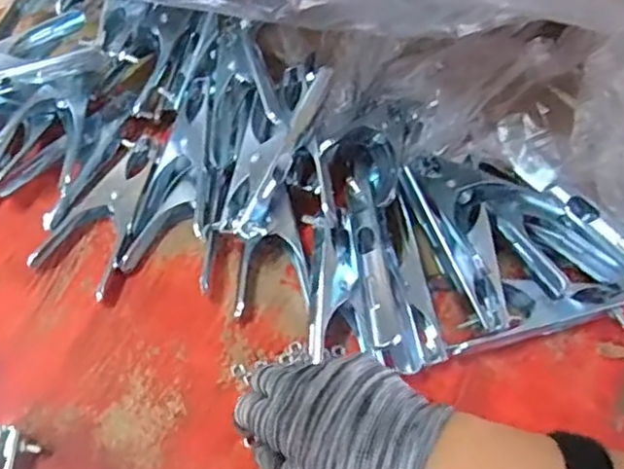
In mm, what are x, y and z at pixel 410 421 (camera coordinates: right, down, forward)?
(47, 97, 330)

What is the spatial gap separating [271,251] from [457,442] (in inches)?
7.79

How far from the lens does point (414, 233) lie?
485 mm

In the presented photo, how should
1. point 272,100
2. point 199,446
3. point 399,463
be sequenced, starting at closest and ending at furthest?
point 399,463, point 199,446, point 272,100

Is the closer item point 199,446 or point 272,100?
point 199,446

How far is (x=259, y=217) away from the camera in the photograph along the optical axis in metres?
0.445

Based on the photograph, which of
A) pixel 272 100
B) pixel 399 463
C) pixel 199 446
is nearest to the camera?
pixel 399 463

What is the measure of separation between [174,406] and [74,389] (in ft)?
0.227

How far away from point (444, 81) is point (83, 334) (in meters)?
0.342

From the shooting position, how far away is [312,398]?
32.9 cm

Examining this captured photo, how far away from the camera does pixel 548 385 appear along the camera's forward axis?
47.1 cm

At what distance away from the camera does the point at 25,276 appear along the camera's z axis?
421mm

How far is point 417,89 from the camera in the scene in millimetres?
533

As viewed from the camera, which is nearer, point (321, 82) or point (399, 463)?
point (399, 463)

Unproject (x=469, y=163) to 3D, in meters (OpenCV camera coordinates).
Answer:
(0.110, -0.051, 0.502)

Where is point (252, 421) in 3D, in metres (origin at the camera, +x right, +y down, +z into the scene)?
(-0.036, 0.108, 0.348)

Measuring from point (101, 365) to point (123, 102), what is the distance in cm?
22.2

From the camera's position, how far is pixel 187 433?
39.5 cm

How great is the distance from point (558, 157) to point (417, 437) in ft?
0.816

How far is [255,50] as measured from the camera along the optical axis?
479 mm

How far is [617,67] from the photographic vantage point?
1.527 feet

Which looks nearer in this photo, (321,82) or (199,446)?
(199,446)

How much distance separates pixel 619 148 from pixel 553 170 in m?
0.048
